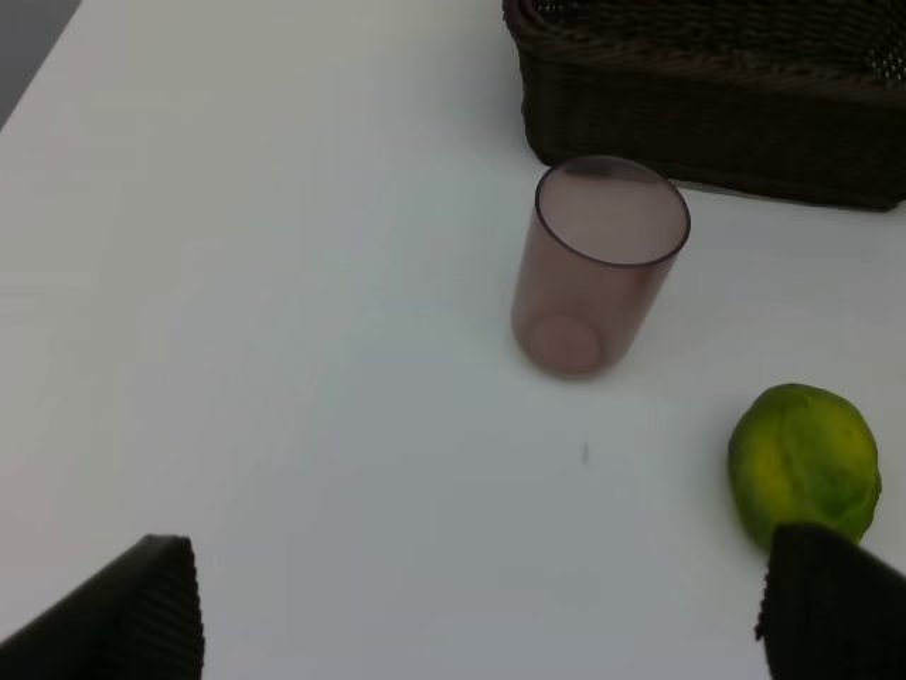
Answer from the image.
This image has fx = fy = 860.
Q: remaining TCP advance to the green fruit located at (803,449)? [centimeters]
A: 21.4 cm
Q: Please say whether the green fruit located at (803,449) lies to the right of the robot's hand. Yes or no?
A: yes
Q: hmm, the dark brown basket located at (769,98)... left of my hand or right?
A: right
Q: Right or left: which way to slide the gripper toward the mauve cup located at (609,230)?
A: right
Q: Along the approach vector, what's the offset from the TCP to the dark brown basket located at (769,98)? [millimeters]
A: 370 mm
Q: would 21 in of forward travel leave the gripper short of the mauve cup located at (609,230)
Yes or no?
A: no
